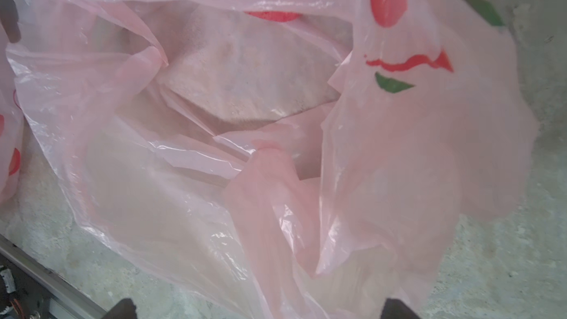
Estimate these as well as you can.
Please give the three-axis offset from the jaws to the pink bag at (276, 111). 14 mm right / 9 mm up / 173 mm forward
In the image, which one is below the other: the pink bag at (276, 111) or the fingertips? the fingertips
